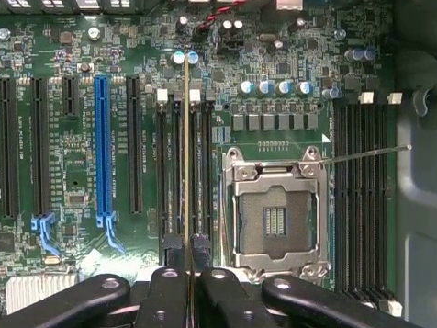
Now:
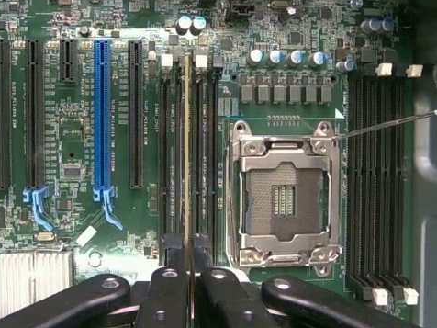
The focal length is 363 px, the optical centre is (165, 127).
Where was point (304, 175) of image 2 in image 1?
[293, 197]
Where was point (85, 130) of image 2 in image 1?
[88, 159]
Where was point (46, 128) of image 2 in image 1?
[51, 158]
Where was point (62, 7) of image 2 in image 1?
[64, 45]
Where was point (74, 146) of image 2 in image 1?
[78, 175]
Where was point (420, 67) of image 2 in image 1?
[399, 95]
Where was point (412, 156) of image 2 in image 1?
[395, 176]
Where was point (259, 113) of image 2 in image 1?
[250, 140]
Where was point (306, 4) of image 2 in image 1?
[292, 35]
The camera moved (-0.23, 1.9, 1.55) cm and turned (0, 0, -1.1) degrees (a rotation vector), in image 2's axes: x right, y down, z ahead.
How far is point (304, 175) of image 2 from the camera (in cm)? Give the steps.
Same point in image 1: (293, 197)
Lens distortion: small
Without the rotation = (293, 197) rotated by (0, 0, 1.1) degrees = (292, 199)
Shift in y = 199 - 175 = 24 px
Pixels from centre = 199 - 127 = 72 px
Depth = (focal length * move down - pixels from centre * move ahead) / shift = (363 * 1.9 - 72 * 1.55) / 24 = (689.7 - 111.6) / 24 = 578.1 / 24 = 24.1 cm
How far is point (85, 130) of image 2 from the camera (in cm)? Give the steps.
Same point in image 1: (88, 159)
Lens distortion: small
Without the rotation = (88, 159) rotated by (0, 0, 1.1) degrees = (87, 158)
Shift in y = 158 - 130 = 28 px
Pixels from centre = 158 - 127 = 31 px
Depth = (focal length * move down - pixels from centre * move ahead) / shift = (363 * 1.9 - 31 * 1.55) / 28 = (689.7 - 48.05) / 28 = 641.65 / 28 = 22.9 cm
